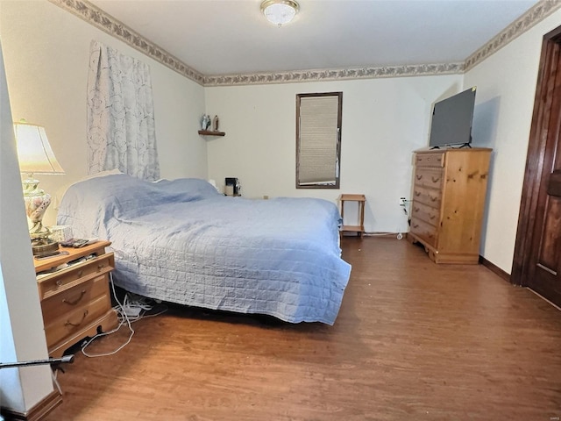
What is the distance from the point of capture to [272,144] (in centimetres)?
446

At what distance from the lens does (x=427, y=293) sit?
242 centimetres

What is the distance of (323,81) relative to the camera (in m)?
4.15

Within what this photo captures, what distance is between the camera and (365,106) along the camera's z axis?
4.14m

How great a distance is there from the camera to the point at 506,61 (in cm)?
288

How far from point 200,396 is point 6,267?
3.09 ft

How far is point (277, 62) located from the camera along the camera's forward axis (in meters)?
3.80

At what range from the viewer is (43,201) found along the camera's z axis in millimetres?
1557

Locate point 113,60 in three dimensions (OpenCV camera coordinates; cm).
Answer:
(-149, -133, 261)

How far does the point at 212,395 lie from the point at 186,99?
11.9ft

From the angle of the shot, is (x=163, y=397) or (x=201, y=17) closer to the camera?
(x=163, y=397)

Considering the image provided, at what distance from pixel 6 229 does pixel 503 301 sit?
121 inches

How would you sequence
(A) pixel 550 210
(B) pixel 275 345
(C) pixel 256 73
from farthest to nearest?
(C) pixel 256 73 → (A) pixel 550 210 → (B) pixel 275 345

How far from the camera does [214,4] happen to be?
7.78 feet

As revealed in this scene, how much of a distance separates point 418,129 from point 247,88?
2.52m

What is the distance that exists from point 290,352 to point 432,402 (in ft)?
2.36

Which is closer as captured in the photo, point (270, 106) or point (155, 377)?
point (155, 377)

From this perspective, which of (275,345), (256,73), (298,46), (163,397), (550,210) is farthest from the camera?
(256,73)

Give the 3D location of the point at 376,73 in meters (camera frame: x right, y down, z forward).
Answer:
(1.31, -1.88, 4.02)

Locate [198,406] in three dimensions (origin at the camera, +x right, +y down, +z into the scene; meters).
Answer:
(-0.36, 0.86, 1.28)

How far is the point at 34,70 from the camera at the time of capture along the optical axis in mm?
1973

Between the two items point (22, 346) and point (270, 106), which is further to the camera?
point (270, 106)

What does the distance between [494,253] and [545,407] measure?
199 centimetres
